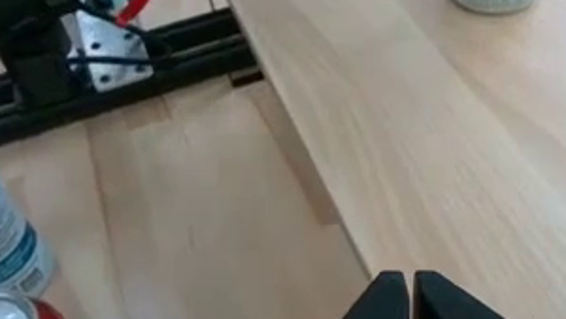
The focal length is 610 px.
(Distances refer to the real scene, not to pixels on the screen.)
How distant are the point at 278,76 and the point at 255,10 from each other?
0.213 ft

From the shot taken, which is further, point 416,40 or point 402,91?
point 416,40

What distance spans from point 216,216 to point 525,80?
0.249 meters

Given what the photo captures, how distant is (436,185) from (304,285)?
0.171m

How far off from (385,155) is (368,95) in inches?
1.68

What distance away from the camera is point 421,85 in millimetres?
308

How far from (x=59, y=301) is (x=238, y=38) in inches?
11.13

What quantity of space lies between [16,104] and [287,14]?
0.298 m

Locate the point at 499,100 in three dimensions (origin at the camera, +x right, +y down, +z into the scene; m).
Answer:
(0.106, -0.029, 0.292)

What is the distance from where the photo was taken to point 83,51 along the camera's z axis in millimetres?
581

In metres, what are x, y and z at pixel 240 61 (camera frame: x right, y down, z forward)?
(-0.036, -0.088, 0.573)

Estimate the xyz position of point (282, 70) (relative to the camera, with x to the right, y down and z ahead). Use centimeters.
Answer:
(0.1, -4.7, 33.3)

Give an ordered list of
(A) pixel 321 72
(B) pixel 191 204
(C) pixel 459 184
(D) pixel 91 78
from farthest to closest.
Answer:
(D) pixel 91 78 → (B) pixel 191 204 → (A) pixel 321 72 → (C) pixel 459 184

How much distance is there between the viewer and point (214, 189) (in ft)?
1.573

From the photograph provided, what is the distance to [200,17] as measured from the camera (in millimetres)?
608

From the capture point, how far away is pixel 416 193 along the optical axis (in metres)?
0.261

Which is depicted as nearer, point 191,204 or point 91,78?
point 191,204

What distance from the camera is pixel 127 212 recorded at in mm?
478

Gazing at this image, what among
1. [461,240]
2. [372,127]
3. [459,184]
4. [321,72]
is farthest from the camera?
[321,72]

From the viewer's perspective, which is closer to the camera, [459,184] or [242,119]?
[459,184]

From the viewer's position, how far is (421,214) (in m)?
0.252

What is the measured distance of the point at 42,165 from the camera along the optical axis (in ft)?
1.735

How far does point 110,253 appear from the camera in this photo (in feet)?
1.485
